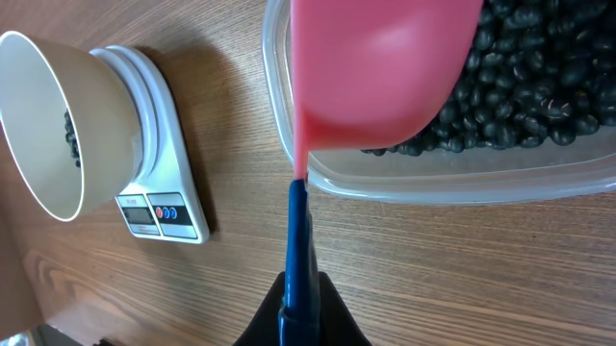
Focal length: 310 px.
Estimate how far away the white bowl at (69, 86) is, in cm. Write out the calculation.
True span ≈ 13.7 cm
Edge pixels: (33, 38), (103, 202)
Span in pixels = √((103 - 33)² + (202 - 38)²) = 178 px
Depth = focal length × true span / span in pixels = 310 × 13.7 / 178 = 23.9 cm
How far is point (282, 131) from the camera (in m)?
0.165
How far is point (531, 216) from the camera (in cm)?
17.7
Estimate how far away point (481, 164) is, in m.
0.152
